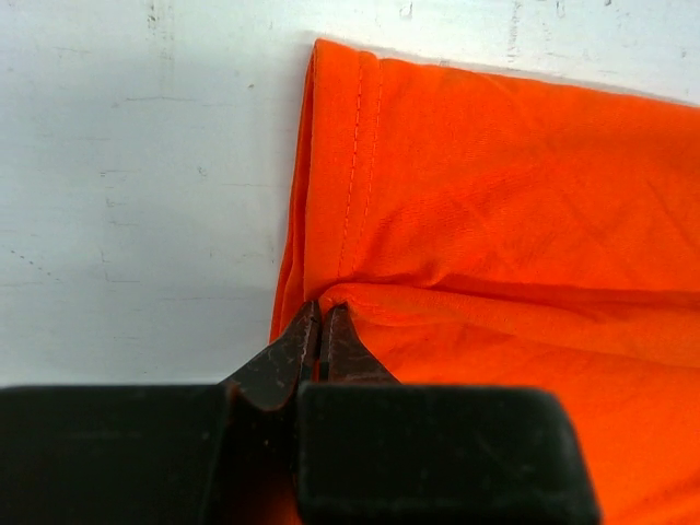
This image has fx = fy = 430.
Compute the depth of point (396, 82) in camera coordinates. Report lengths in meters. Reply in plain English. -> In camera coordinates, point (396, 82) has a depth of 0.133 m.
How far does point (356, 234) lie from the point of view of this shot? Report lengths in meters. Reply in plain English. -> Point (356, 234) appears at a camera distance of 0.144 m.
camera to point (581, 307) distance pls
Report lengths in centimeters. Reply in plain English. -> Point (581, 307) sits 17.0 cm from the camera.
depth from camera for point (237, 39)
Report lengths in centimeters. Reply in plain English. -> Point (237, 39) sits 12.5 cm from the camera.
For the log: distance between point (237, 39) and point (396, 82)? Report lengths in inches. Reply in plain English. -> Point (237, 39) and point (396, 82) are 1.9 in apart.
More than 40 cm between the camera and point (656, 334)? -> No
